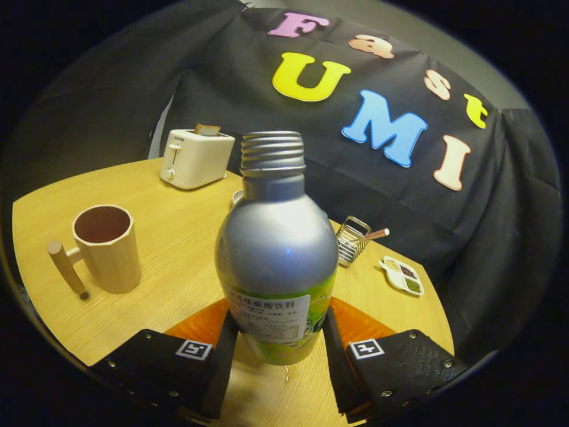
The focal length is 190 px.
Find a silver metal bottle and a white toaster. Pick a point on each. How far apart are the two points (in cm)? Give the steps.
Silver metal bottle: pixel (276, 248), depth ≈ 7.4 cm
White toaster: pixel (197, 153), depth ≈ 42.5 cm
Offset across the image ≈ 29.6 cm
Depth offset = 42.5 - 7.4 = 35.1 cm
Straight-line distance = √(offset across the image² + depth offset²) = √(29.6² + 35.1²) = 45.9 cm
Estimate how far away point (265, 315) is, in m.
0.085
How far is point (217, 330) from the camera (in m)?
0.090
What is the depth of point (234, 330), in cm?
10.5
